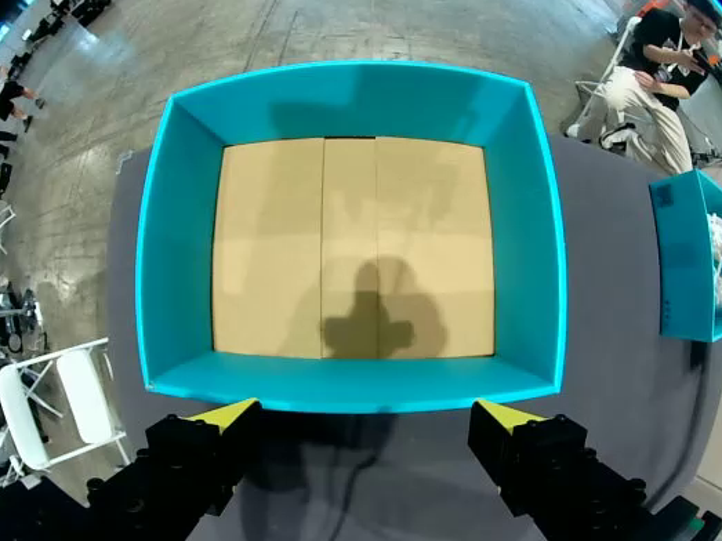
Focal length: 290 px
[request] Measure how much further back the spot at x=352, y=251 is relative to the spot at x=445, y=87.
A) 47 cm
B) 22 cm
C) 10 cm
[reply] C
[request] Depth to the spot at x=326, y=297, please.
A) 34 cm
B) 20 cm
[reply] A
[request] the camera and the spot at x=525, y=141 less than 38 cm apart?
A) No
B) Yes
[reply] B
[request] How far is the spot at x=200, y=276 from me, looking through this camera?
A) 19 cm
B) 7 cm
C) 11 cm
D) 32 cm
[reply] D
